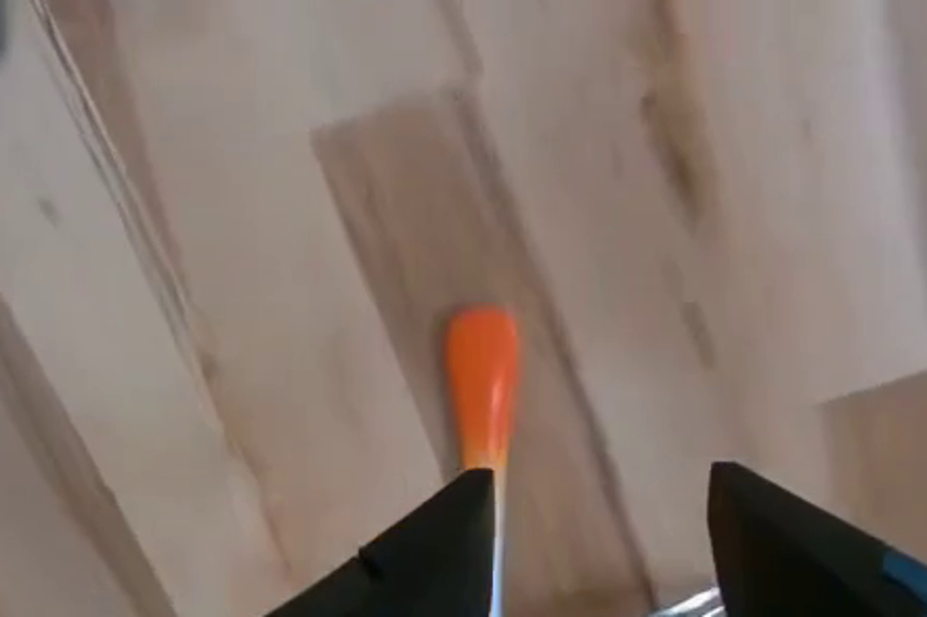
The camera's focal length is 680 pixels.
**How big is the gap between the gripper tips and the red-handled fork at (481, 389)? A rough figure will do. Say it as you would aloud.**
Six centimetres.

